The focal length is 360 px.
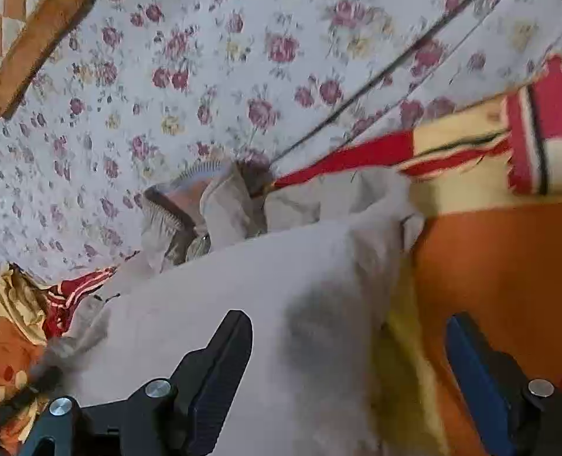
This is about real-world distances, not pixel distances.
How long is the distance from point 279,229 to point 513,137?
0.185 m

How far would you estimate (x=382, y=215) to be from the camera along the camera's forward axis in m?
0.194

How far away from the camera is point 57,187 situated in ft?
1.583

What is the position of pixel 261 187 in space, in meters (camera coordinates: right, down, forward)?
(-0.019, -0.039, 0.349)

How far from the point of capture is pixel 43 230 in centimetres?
54.5

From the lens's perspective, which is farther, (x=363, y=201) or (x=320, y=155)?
(x=320, y=155)

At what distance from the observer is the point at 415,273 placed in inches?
7.99

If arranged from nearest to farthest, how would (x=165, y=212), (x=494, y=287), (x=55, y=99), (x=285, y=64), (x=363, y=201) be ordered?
(x=494, y=287) → (x=363, y=201) → (x=285, y=64) → (x=165, y=212) → (x=55, y=99)

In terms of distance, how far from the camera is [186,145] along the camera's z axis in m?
0.353

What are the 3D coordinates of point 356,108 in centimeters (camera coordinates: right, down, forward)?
(6.0, -10.0, 28.3)

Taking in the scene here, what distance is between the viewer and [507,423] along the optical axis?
0.193 ft

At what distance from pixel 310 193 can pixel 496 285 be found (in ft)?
0.524

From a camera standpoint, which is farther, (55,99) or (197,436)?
(55,99)

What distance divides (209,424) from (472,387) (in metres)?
0.070

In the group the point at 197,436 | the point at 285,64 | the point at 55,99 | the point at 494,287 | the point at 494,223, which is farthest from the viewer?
the point at 55,99

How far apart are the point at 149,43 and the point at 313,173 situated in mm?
240

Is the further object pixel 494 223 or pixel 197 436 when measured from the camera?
pixel 494 223

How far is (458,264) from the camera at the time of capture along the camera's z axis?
0.614ft

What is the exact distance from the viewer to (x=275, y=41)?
0.283m

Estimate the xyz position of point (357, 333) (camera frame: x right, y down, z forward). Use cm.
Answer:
(3.4, 4.8, 15.7)

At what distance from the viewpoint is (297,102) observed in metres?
0.294

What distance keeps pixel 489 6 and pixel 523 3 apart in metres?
0.030

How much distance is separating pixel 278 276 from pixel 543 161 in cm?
16.9
